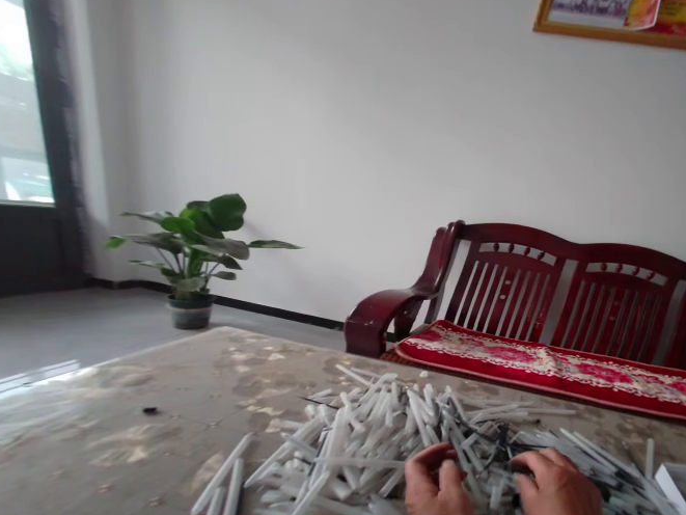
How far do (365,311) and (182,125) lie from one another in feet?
4.637

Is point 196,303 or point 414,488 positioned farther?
point 196,303

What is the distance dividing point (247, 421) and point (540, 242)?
126.1 cm

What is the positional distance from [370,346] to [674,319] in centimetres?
126.6

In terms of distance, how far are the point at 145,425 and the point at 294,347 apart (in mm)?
301

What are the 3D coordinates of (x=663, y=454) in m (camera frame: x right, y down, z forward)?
(0.493, 0.436, 0.337)

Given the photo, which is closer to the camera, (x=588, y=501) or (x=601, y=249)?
(x=588, y=501)

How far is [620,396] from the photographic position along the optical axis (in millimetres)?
673

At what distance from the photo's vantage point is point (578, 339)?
1.123 m

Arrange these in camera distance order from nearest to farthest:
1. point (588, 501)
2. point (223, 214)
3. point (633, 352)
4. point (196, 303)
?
point (588, 501), point (633, 352), point (223, 214), point (196, 303)

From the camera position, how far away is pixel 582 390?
0.714 metres

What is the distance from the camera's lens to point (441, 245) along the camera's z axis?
4.750 ft

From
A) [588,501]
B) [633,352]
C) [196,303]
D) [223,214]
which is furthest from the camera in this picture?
[196,303]

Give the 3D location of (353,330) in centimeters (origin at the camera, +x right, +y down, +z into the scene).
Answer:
(2.0, 28.0, 102.0)

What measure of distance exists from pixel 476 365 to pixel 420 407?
1.643ft

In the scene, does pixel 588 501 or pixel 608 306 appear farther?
pixel 608 306

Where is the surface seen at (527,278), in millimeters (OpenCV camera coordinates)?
(755, 102, 1282)

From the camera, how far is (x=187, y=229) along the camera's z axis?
180.5 centimetres

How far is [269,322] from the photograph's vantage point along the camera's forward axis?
6.976ft

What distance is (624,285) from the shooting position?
107.6 cm

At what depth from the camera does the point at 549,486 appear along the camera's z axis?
0.801ft

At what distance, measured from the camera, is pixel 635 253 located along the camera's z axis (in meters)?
1.089

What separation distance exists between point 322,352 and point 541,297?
96.9 centimetres
